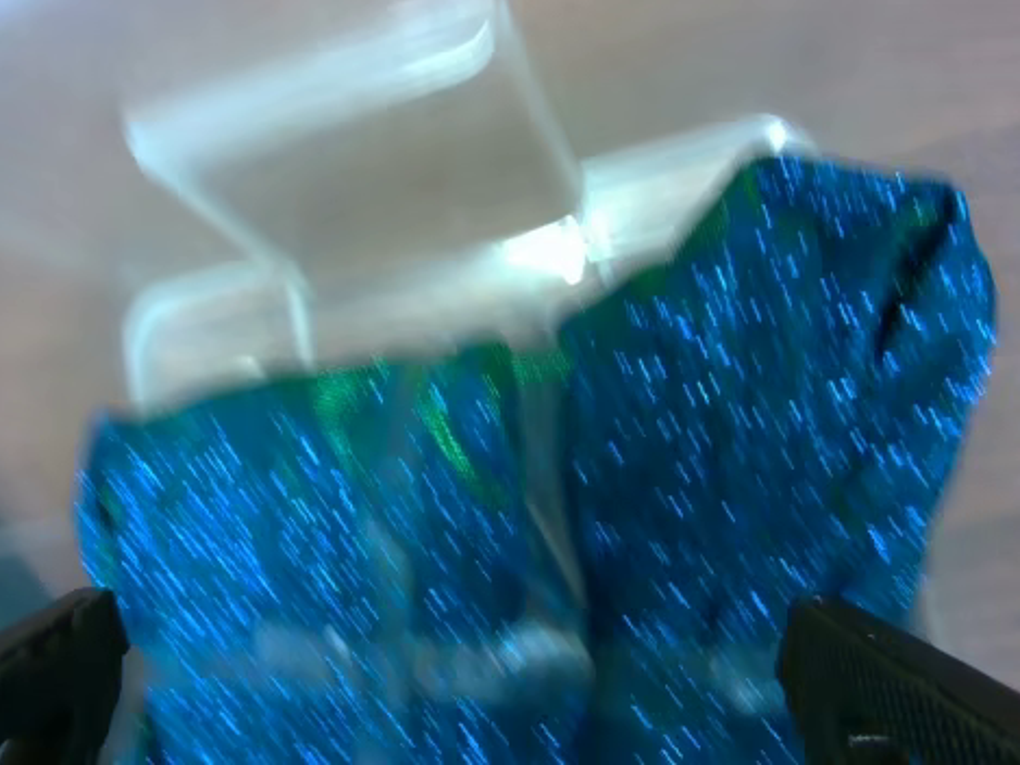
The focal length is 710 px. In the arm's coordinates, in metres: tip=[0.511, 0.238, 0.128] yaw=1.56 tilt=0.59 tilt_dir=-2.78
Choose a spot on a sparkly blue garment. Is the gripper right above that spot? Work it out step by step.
Sparkly blue garment: pixel (322, 544)
Spot straight below the gripper: (553, 529)
Offset right in the image ≈ -0.056 m
Offset up in the image ≈ 0.000 m
Image right, in the arm's axes = (cos(yaw), sin(yaw)) = (cos(1.56), sin(1.56)) = (0.011, 1.000)
Image up, in the arm's axes = (-sin(yaw), cos(yaw)) = (-1.000, 0.011)
Move = offset right × image right + offset up × image up = -0.056 × (0.011, 1.000) + 0.000 × (-1.000, 0.011) = (-0.001, -0.056) m
Goal = tip + move = (0.511, 0.238) + (-0.001, -0.056) = (0.510, 0.182) m
Length of the move = √((-0.001)² + (-0.056)²) = 0.056 m
Lined up (within 0.02 m)? 0.056 ≥ 0.02, so no
